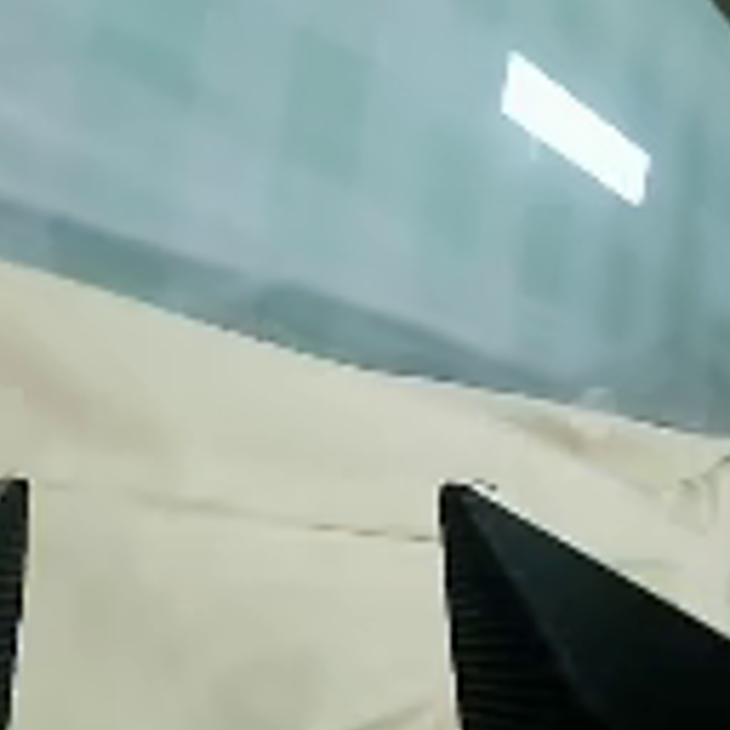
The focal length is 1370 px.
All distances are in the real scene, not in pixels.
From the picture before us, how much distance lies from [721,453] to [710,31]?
0.680ft

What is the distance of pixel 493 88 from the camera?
1.565ft

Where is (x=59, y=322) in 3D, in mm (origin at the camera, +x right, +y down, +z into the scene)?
(-67, -9, 295)

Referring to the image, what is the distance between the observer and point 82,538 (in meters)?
0.304

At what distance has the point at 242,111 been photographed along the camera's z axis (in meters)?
0.352

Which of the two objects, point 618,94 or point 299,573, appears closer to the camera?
point 299,573

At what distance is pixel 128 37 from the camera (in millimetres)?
313

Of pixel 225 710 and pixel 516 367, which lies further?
pixel 516 367

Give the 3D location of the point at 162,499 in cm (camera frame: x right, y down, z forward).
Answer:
(-4.8, 3.2, 32.7)

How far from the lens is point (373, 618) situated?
1.359ft

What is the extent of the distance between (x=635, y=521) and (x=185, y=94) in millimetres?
334

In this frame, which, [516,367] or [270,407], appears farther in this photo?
[516,367]

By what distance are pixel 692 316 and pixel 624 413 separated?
0.316 feet

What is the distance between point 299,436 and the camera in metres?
0.377

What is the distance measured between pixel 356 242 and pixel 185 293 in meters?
0.082

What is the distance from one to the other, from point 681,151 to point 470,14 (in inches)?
8.65

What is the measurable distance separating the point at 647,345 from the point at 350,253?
0.253 metres

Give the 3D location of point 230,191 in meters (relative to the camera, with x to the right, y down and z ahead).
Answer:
(-0.034, -0.045, 0.349)

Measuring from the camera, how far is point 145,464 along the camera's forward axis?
12.65 inches

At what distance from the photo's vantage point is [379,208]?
41.4 centimetres

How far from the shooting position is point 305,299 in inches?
14.97
